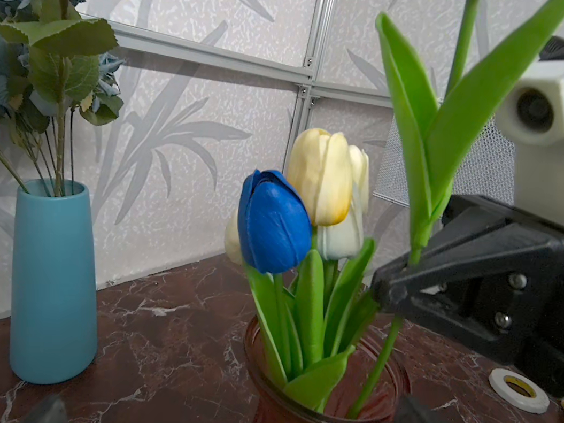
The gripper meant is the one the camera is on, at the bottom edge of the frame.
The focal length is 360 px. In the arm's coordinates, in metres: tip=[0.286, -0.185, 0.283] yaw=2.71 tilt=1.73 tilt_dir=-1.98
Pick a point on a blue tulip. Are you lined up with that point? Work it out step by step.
Blue tulip: at (273, 221)
Spot straight below the gripper: below the picture
Error right in the picture ≈ 0.016 m
Error up in the picture ≈ 0.067 m
Picture right, in the arm's axes = (cos(yaw), sin(yaw)) = (cos(2.71), sin(2.71)) = (-0.908, 0.418)
Picture up, in the arm's axes = (-sin(yaw), cos(yaw)) = (-0.418, -0.908)
Move = error right * picture right + error up * picture up = 0.016 * (-0.908, 0.418) + 0.067 * (-0.418, -0.908) = (-0.043, -0.054) m
Target = tip + move = (0.286, -0.185) + (-0.043, -0.054) = (0.243, -0.239) m
Distance to move = sqrt((-0.043)^2 + (-0.054)^2) = 0.069 m
Lined up (within 0.02 m)? 0.069 >= 0.02, so no
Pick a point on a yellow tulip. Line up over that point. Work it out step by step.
Yellow tulip: at (320, 175)
Spot straight below the gripper: below the picture
Error right in the picture ≈ 0.038 m
Error up in the picture ≈ 0.086 m
Picture right, in the arm's axes = (cos(yaw), sin(yaw)) = (cos(2.71), sin(2.71)) = (-0.908, 0.418)
Picture up, in the arm's axes = (-sin(yaw), cos(yaw)) = (-0.418, -0.908)
Move = error right * picture right + error up * picture up = 0.038 * (-0.908, 0.418) + 0.086 * (-0.418, -0.908) = (-0.070, -0.062) m
Target = tip + move = (0.286, -0.185) + (-0.070, -0.062) = (0.216, -0.247) m
Distance to move = sqrt((-0.070)^2 + (-0.062)^2) = 0.094 m
Lined up already (within 0.02 m)? 0.094 >= 0.02, so no
